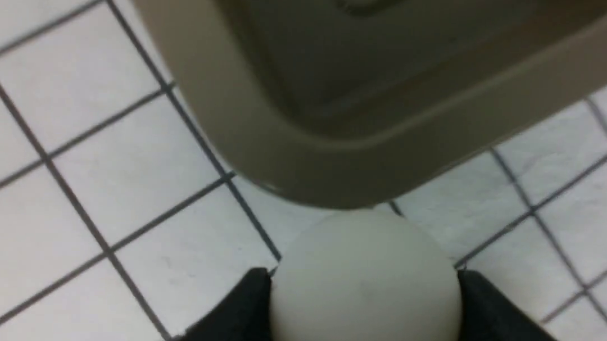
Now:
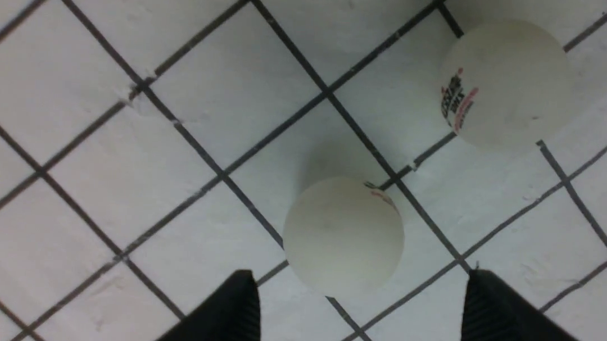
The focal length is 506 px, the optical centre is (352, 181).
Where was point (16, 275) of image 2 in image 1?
out of view
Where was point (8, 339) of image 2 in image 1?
out of view
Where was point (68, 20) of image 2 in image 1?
[108, 275]
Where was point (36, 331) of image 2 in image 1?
out of view
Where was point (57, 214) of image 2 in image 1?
out of view
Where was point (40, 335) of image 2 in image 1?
out of view
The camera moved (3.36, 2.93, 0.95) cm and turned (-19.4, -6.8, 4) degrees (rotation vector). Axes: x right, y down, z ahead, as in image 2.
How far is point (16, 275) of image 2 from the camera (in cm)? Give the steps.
Match in image 1: out of view, so can't triangulate
Depth ≈ 18.2 cm
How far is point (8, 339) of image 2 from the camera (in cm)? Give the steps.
Match in image 1: out of view, so can't triangulate
Depth ≈ 18.7 cm
